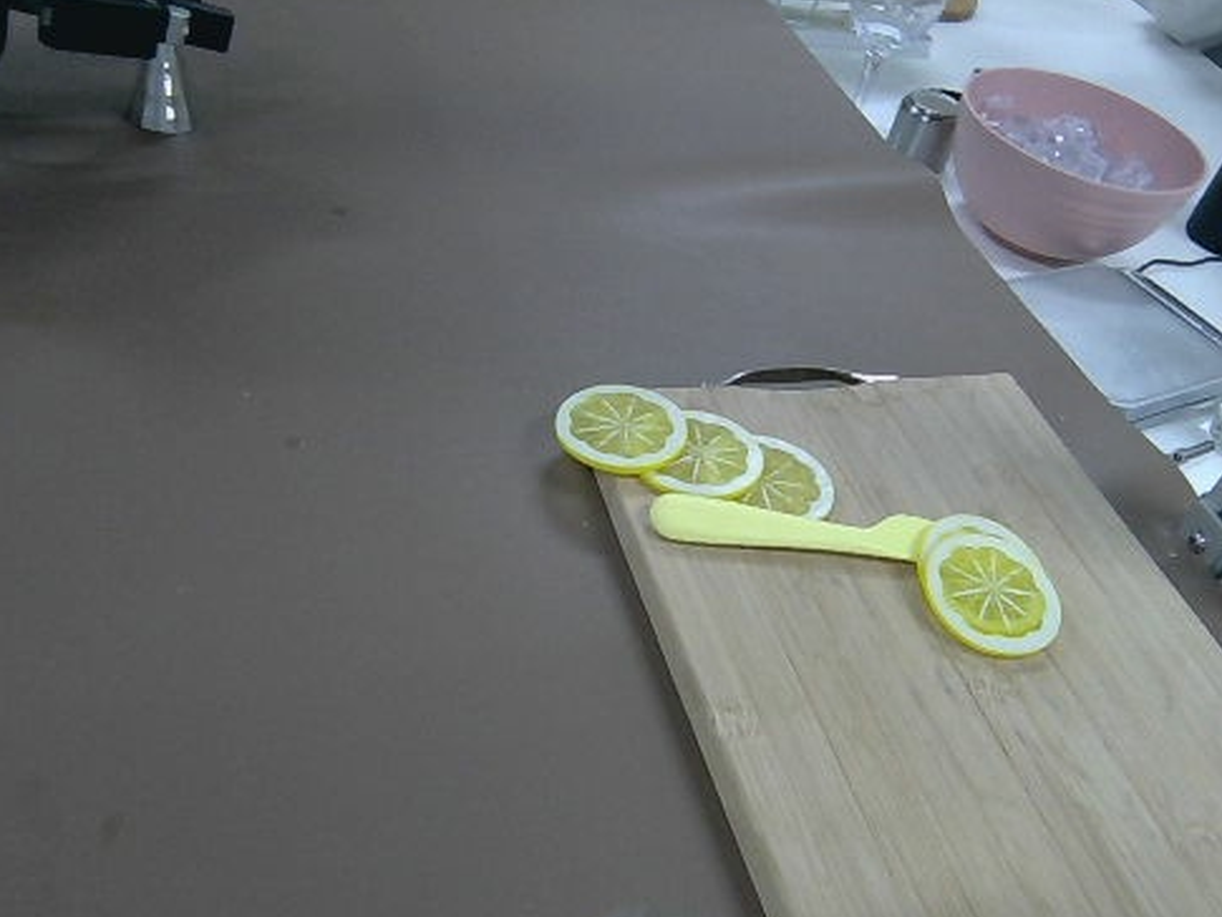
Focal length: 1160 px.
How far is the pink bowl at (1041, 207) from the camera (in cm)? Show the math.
Physical size ≈ 17.1 cm
Opposite edges: (956, 131), (1174, 209)
Apparent size = √((1174 − 956)² + (209 − 131)²) = 232 px
Distance from the camera = focal length × physical size / apparent size = 1160 × 17.1 / 232 = 85.5 cm
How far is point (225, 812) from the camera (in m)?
0.38
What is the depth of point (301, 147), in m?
0.68
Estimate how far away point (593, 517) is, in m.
0.51
